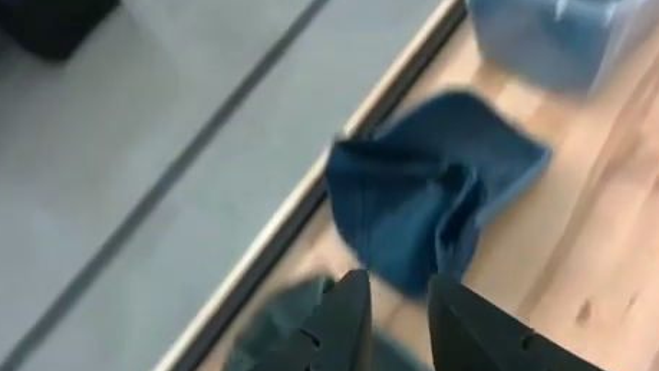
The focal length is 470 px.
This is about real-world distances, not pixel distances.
The straight-line distance between pixel (529,243) and pixel (609,299) is 8 centimeters.
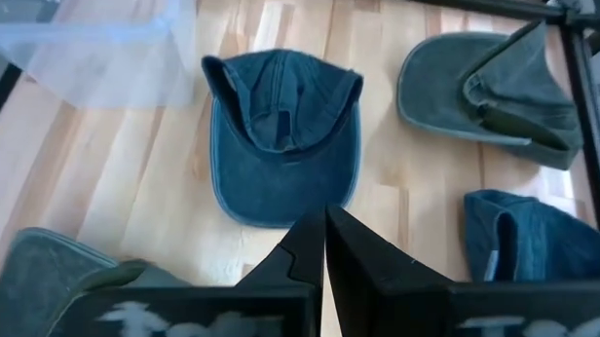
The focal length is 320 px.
The straight-line distance between pixel (42,262) and pixel (389,134) is 39 centimeters.
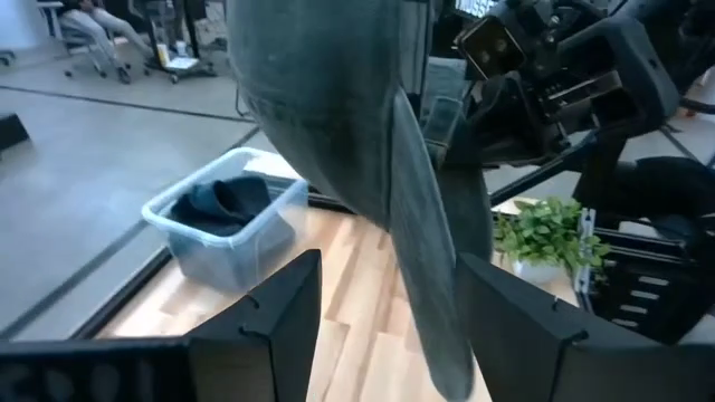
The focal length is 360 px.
The straight-line distance between pixel (211,197) and pixel (361,237) is 31 centimeters.
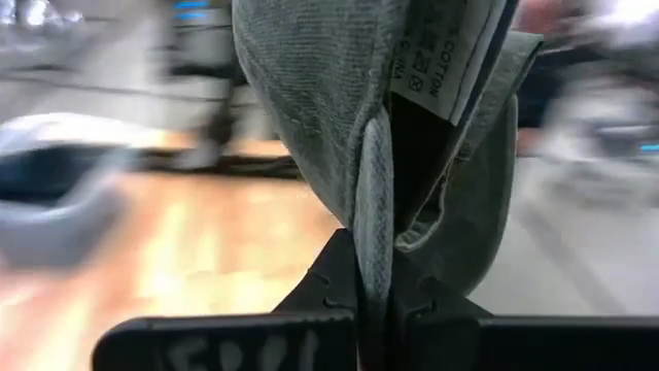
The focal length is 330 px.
The straight-line distance between pixel (625,208) and pixel (362,102) is 261 centimeters.
